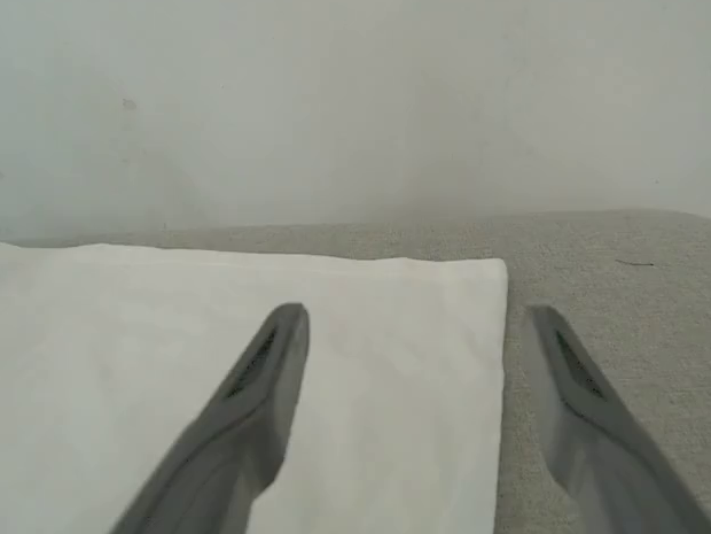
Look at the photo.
front-most of the spot at (365,523), the spot at (142,517) - The spot at (142,517)
front-most of the spot at (182,349), the spot at (327,131) - The spot at (182,349)
distance between the spot at (365,523) and the spot at (122,146) - 15.2 in
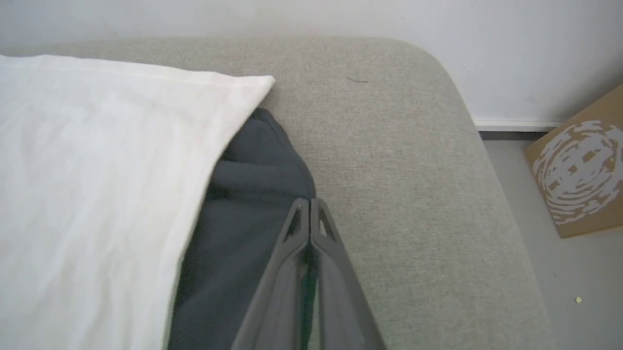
front-most of the spot at (496,72), the spot at (179,326) - The spot at (179,326)
front-most of the spot at (158,88), the spot at (67,16) - The spot at (158,88)
distance between the spot at (158,88) and the spot at (482,310) - 11.3 in
